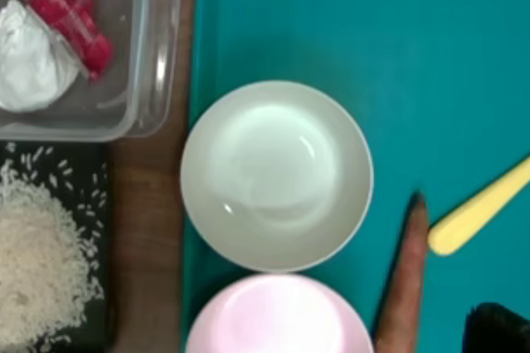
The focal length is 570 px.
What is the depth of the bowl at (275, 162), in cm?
37.0
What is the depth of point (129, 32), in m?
0.40
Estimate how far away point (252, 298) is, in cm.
38.3
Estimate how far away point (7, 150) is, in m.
0.41
